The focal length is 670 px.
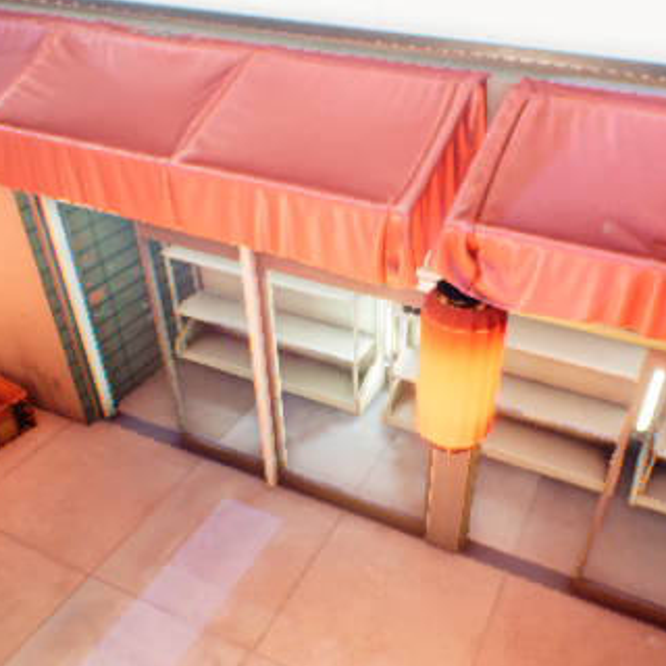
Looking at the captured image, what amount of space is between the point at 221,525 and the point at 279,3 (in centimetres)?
404

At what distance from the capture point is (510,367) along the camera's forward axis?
6327 millimetres

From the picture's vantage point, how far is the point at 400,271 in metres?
2.86

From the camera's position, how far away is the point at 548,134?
2933 millimetres

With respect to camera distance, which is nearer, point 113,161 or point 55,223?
point 113,161

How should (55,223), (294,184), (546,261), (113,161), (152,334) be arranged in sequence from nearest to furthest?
(546,261) < (294,184) < (113,161) < (55,223) < (152,334)

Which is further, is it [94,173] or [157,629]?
[157,629]

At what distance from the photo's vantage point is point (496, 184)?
2.83 metres

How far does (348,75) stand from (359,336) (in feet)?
12.6

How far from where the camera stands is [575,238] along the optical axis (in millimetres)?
2663

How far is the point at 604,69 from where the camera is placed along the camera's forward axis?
10.5ft

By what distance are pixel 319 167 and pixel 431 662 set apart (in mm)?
3558

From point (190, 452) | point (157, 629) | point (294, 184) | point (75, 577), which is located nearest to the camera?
point (294, 184)

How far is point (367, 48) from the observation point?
12.5ft

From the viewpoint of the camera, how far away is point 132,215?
356cm

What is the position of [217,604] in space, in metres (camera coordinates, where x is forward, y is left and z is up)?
(5.12, 0.87, -2.10)

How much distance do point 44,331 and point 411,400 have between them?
3.57 m

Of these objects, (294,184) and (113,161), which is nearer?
(294,184)

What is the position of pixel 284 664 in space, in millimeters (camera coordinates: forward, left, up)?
(4691, 334, -2379)

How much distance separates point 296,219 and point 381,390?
4394 millimetres

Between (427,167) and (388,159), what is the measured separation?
0.24m

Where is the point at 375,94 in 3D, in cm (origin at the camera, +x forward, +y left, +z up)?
(330, -22, 116)

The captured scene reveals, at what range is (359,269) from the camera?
3.01 metres
